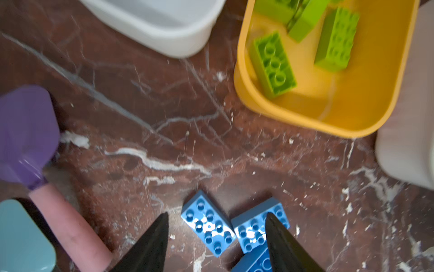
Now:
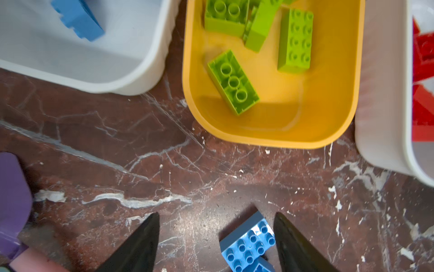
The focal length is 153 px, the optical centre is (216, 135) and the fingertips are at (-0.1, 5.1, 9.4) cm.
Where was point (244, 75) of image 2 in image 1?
[286, 59]
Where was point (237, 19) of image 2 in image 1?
[288, 4]
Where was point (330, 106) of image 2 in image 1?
[365, 104]
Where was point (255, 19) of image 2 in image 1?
[306, 8]
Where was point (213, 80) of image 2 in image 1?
[253, 60]
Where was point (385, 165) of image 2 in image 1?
[403, 175]
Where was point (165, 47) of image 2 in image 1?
[217, 16]
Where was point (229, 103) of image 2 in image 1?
[267, 83]
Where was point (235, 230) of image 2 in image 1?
[249, 211]
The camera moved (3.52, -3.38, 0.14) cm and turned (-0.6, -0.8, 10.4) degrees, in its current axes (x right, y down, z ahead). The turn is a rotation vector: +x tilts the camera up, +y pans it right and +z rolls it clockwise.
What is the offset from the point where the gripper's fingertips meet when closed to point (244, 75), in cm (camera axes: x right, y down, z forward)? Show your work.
Match in image 1: (286, 59)
Lens distortion: small
Corrected for the turn = (286, 59) rotated by (0.6, 0.8, -10.4) degrees = (274, 45)
Shift in x = 274 - 244 = 30 px
Pixels from centre = 274 - 216 = 58 px
Depth = (focal length × move right - pixels from centre × move ahead) / shift = (153 × 3.52 - 58 × 0.14) / 30 = (538.56 - 8.12) / 30 = 530.44 / 30 = 17.7 cm
Right of the camera ≈ 3.3 cm
Down from the camera ≈ -6.5 cm
Offset = (right, down, depth) - fingertips = (3.3, -6.5, 17.7) - (-0.1, 5.1, 9.4) = (3.4, -11.6, 8.3) cm
Would closing now pinch that exact spot? no
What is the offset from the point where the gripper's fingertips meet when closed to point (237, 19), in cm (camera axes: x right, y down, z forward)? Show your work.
Match in image 1: (288, 4)
Lens distortion: small
Corrected for the turn = (288, 4) rotated by (0.6, 0.8, -10.4) degrees = (266, -11)
Shift in y = -11 - 19 = -30 px
Pixels from centre = -11 - 135 = -146 px
Depth = (focal length × move down - pixels from centre × move ahead) / shift = (153 × (-3.38) - (-146) × 0.14) / (-30) = (-517.14 - (-20.44)) / (-30) = -496.7 / (-30) = 16.6 cm
Right of the camera ≈ 2.3 cm
Down from the camera ≈ -11.7 cm
Offset = (right, down, depth) - fingertips = (2.3, -11.7, 16.6) - (-0.1, 5.1, 9.4) = (2.4, -16.8, 7.2) cm
Would closing now pinch that exact spot? no
